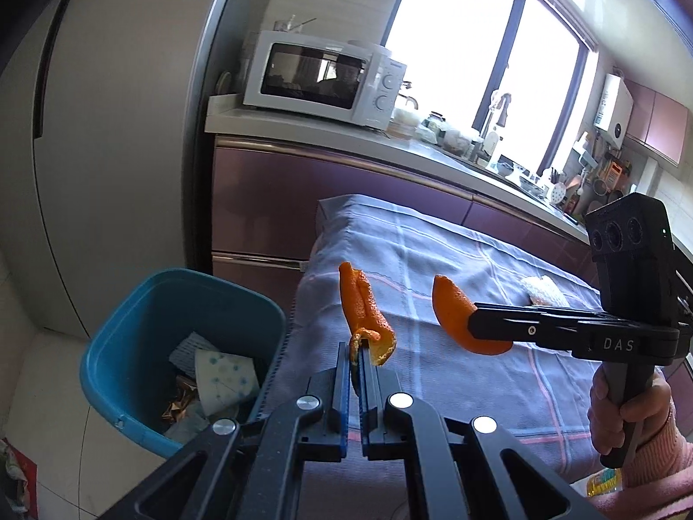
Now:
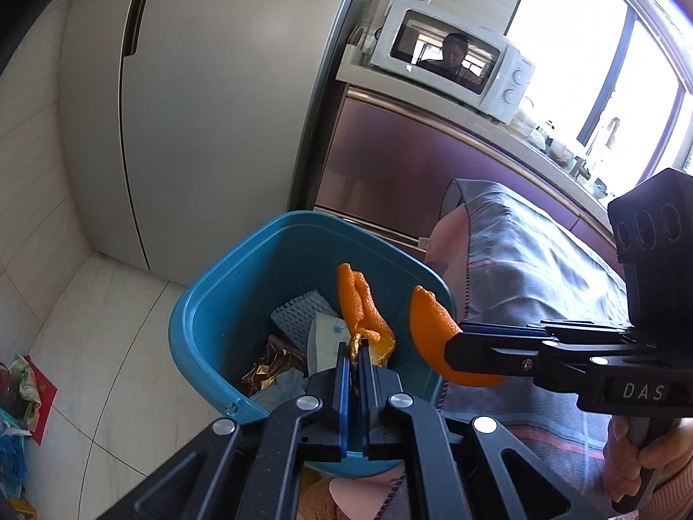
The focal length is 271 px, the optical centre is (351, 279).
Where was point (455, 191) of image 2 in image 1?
[320, 212]
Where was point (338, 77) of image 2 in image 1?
[206, 129]
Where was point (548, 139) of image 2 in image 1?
[440, 132]
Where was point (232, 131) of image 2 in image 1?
[127, 199]
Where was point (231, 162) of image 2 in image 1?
[131, 227]
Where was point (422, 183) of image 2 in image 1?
[300, 209]
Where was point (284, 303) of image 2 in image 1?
[176, 346]
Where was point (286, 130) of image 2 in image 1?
[168, 190]
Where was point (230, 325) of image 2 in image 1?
[132, 370]
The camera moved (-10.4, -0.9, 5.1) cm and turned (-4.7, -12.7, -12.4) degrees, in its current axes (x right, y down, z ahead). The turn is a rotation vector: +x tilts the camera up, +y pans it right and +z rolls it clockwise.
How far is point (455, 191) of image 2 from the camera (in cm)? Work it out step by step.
In image 1: (320, 212)
Lens distortion: too large to triangulate
Estimated depth ≈ 45.6 cm
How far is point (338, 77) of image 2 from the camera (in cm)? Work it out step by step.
In image 1: (206, 129)
Lens distortion: too large to triangulate
Estimated depth ≈ 44.0 cm
